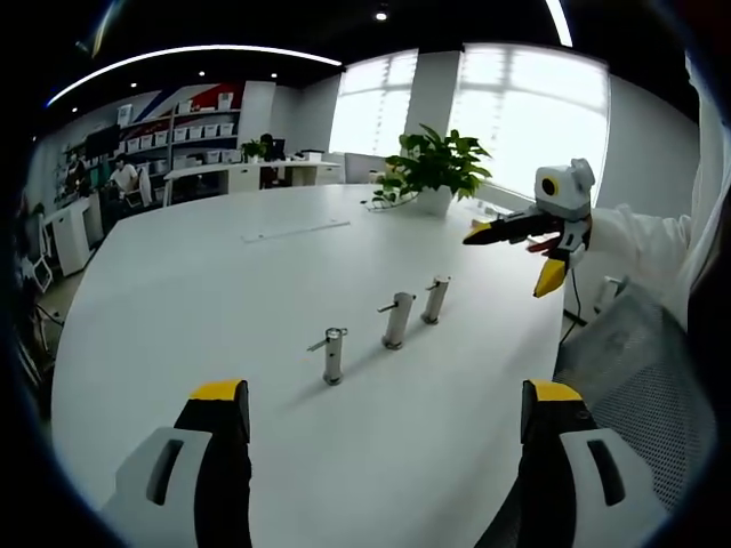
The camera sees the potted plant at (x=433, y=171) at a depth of 31.9 inches.
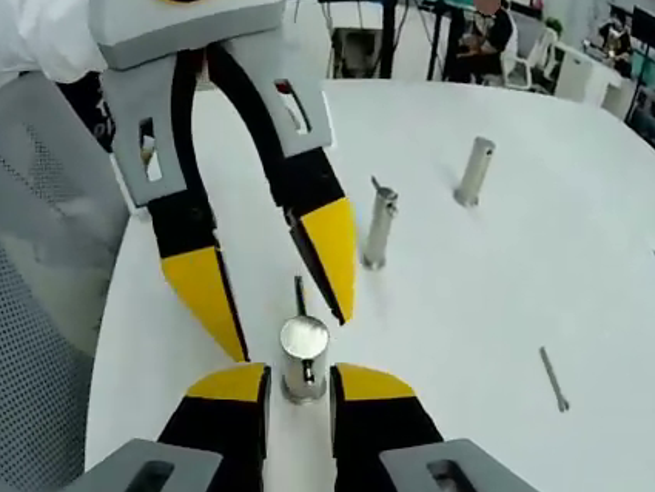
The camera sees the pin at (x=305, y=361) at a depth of 4.7 inches.
